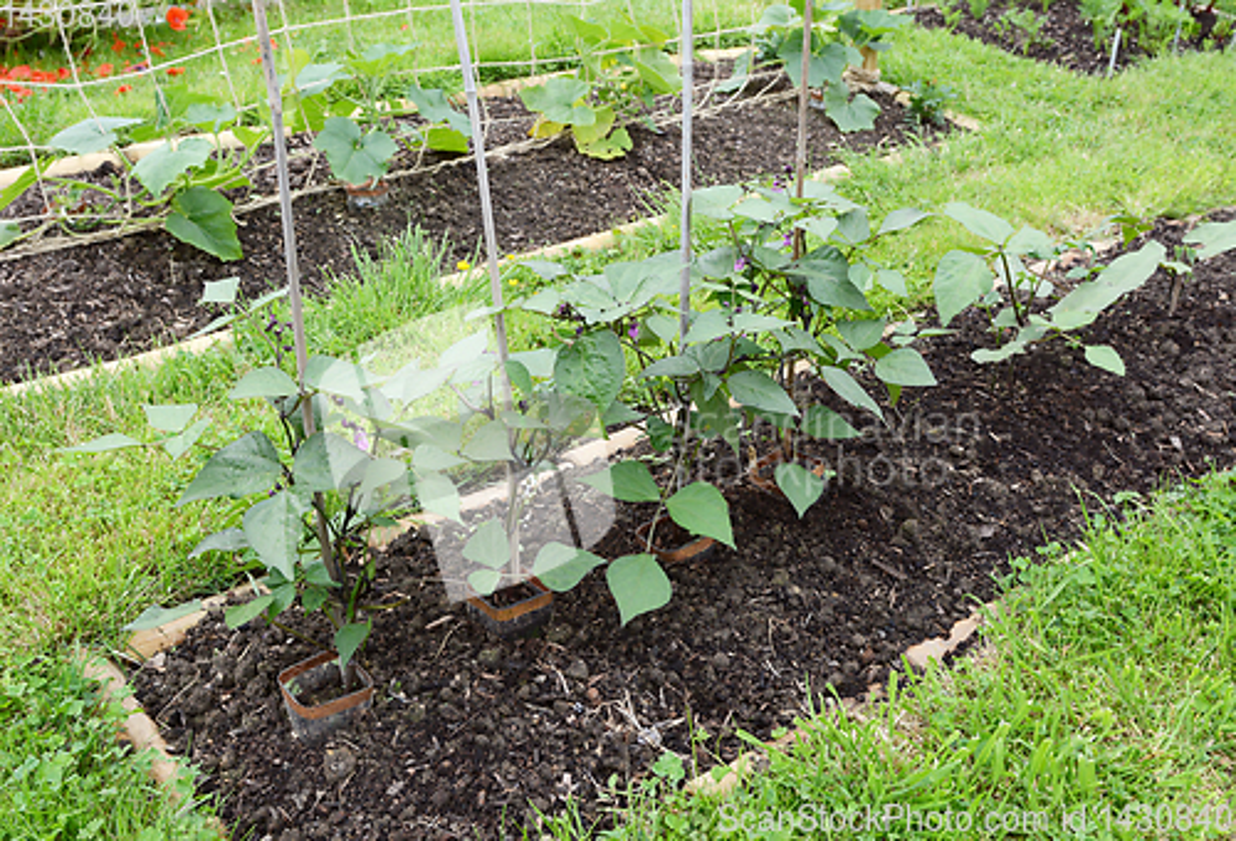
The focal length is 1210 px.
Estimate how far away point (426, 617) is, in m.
1.54
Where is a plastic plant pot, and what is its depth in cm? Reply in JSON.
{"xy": [325, 711], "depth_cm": 137.2}
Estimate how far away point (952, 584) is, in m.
1.61
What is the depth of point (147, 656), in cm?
154.8
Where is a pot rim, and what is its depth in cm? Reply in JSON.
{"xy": [332, 703], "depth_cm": 137.6}
